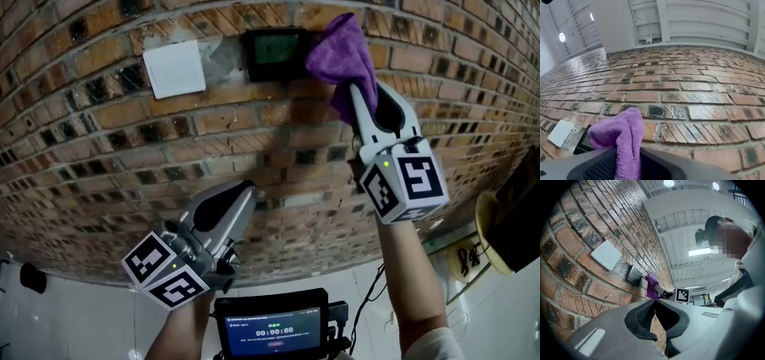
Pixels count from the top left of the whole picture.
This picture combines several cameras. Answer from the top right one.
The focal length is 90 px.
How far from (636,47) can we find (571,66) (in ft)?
3.711

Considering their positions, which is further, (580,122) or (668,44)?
(668,44)

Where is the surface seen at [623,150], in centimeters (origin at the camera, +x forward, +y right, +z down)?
(8.0, -3.0, 6.8)

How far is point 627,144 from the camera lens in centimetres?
8.5

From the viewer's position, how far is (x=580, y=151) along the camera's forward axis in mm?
121

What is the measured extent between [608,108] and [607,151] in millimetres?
209

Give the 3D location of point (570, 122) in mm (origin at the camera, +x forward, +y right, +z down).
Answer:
(190, -263, 102)

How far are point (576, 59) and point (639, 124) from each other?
244.3cm

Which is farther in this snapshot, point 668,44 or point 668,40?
point 668,40

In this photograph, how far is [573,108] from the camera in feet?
0.845

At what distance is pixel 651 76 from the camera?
0.400m

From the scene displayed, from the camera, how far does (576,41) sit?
2894 mm

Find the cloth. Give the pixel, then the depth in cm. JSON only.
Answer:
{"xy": [623, 159], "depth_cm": 7.6}

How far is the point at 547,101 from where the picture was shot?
314mm

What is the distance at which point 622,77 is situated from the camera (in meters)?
0.418

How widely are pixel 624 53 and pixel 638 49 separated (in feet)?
0.510

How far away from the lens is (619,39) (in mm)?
970

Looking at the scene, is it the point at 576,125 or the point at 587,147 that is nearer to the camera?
the point at 587,147
